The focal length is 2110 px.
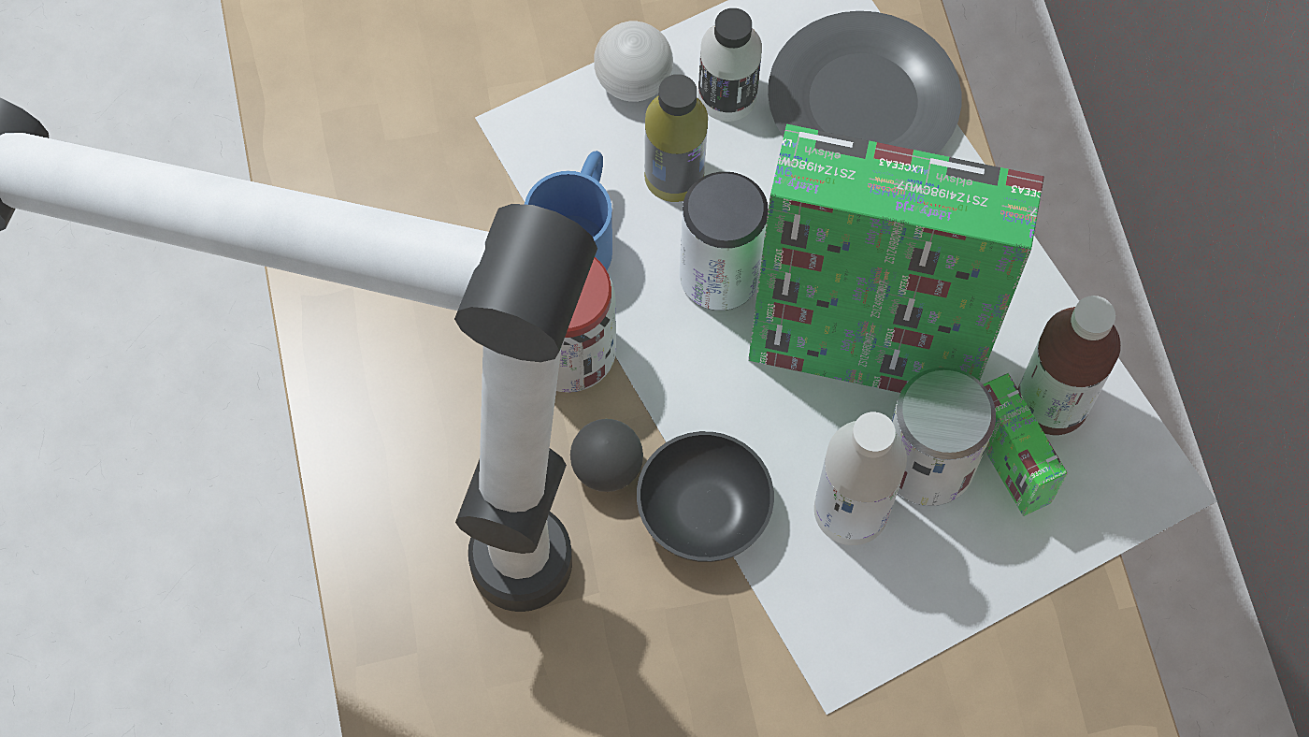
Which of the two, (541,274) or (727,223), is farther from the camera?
(727,223)

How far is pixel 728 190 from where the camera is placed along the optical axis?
162.5cm

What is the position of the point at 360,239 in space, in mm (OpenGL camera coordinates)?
(-163, 71, -1171)

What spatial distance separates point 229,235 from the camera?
120.9cm

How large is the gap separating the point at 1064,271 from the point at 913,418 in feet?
3.118

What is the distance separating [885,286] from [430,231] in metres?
0.467

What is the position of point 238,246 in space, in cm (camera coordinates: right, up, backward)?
(-23.8, 7.0, -120.9)

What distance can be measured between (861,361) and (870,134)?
0.231 metres

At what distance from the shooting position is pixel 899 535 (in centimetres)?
164.5

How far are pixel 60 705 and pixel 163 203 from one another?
1165 millimetres

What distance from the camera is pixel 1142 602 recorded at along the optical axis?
2.302 m

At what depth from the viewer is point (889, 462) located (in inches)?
59.91

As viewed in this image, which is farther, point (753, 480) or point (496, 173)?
point (496, 173)

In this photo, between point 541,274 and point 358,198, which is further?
point 358,198

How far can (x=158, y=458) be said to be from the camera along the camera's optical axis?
7.723 feet

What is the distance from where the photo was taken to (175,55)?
256.0 cm

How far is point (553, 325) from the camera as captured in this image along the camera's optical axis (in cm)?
112.5
